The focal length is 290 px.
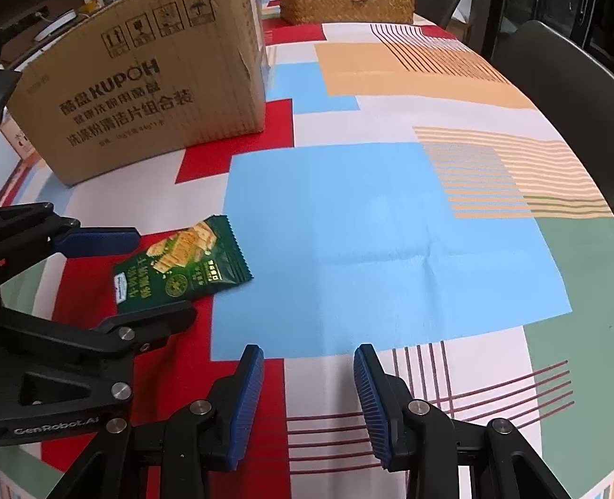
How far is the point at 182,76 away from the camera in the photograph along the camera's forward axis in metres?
0.170

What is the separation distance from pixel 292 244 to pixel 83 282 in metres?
0.162

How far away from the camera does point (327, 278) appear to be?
0.156m

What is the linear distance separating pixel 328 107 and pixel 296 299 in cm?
18.6

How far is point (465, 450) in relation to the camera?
0.192ft

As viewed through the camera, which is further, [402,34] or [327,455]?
[402,34]

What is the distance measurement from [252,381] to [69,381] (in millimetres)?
66

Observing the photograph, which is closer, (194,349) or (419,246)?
(194,349)

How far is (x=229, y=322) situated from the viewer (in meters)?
0.147

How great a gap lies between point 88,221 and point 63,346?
0.588ft

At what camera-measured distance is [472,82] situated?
27.9 cm

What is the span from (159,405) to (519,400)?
19.3 cm

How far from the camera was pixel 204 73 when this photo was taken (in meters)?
0.172

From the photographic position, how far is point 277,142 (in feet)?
0.730

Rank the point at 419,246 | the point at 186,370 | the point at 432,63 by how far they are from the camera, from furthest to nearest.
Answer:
the point at 432,63
the point at 419,246
the point at 186,370

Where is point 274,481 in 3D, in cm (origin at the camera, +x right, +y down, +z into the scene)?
(-1.5, 10.6, 10.2)

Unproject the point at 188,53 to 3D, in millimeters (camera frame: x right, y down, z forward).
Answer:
(-80, -136, 155)

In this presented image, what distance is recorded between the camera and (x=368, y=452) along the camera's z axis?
107 mm

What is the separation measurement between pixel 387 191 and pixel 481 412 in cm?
14.5

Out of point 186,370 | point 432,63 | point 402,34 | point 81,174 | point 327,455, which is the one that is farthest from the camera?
point 402,34

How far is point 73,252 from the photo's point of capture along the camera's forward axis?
128mm

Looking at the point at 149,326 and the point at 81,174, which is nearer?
the point at 149,326

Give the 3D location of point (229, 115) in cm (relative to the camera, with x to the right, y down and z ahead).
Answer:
(-6.1, -10.7, 20.8)
